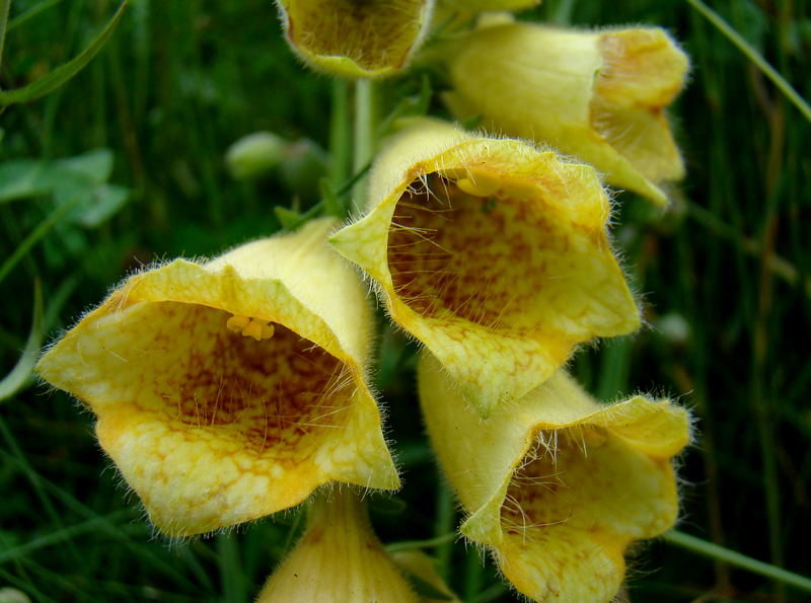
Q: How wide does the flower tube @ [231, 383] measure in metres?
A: 0.030
